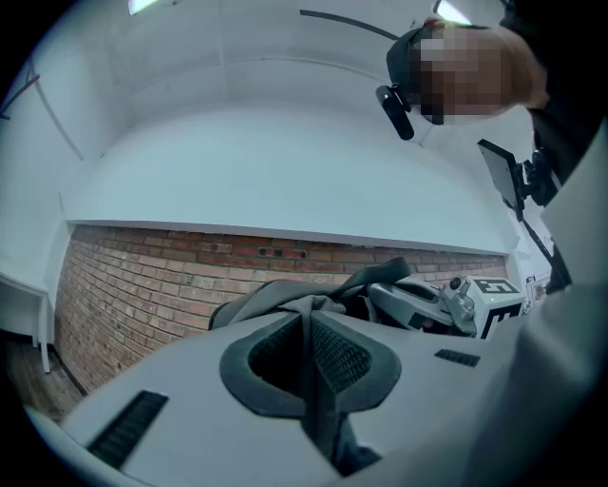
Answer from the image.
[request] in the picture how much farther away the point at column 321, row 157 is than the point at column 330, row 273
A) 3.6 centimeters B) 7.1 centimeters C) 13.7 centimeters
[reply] C) 13.7 centimeters
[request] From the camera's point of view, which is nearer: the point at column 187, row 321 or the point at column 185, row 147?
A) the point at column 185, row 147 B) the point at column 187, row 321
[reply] B) the point at column 187, row 321
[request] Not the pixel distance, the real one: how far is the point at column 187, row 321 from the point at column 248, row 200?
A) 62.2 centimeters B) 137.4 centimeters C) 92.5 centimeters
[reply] A) 62.2 centimeters
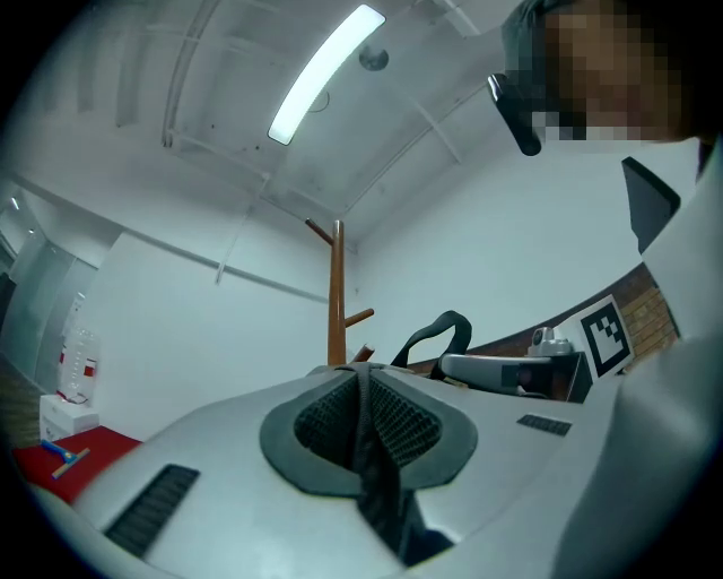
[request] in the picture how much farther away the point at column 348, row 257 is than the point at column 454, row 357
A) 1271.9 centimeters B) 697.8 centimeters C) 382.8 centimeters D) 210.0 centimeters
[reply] D) 210.0 centimeters
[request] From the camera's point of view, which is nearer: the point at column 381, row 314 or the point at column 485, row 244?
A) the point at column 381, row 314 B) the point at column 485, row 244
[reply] B) the point at column 485, row 244
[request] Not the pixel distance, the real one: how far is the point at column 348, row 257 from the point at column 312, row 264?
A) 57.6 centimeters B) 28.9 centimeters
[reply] A) 57.6 centimeters
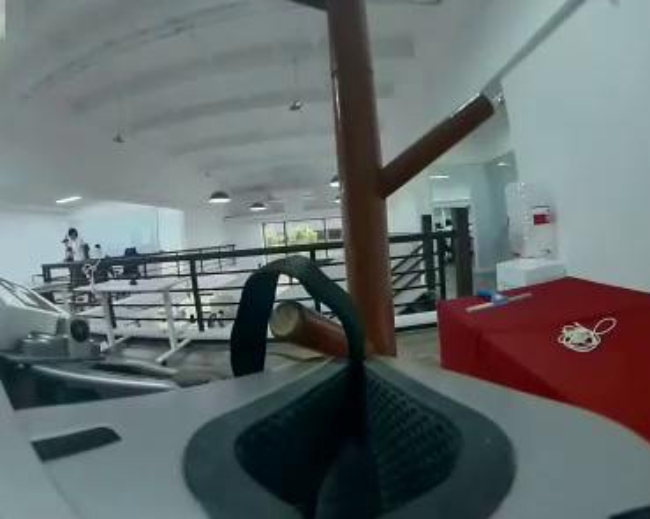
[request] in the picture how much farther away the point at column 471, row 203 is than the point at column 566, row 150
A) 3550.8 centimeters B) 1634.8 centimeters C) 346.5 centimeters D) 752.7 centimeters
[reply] C) 346.5 centimeters
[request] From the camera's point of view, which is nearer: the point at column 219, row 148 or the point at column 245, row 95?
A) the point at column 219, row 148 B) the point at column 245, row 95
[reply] B) the point at column 245, row 95
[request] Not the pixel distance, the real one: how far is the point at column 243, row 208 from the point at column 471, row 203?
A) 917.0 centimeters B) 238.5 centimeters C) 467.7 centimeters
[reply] C) 467.7 centimeters
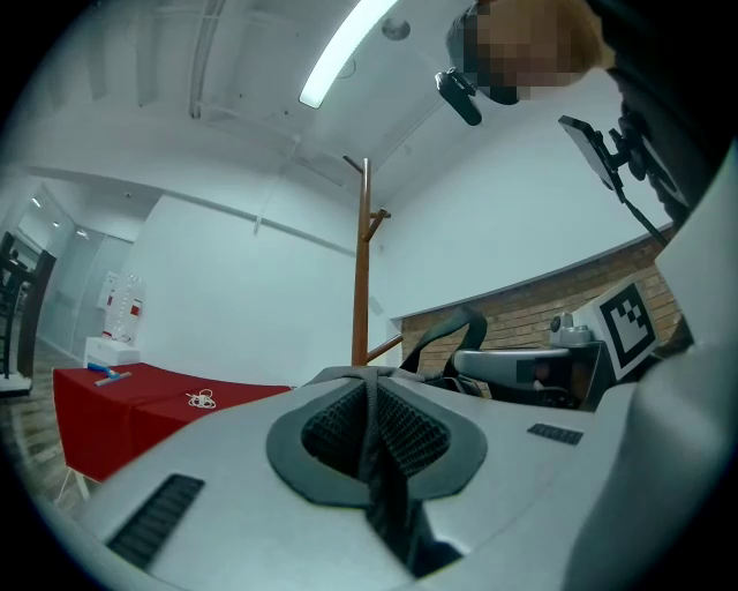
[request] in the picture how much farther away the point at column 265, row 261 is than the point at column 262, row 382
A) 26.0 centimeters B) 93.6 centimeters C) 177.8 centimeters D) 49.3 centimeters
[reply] A) 26.0 centimeters
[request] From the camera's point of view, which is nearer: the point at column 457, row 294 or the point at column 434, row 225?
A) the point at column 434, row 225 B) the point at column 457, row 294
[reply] B) the point at column 457, row 294
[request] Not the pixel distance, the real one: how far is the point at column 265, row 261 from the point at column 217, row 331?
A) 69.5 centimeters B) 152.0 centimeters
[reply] A) 69.5 centimeters
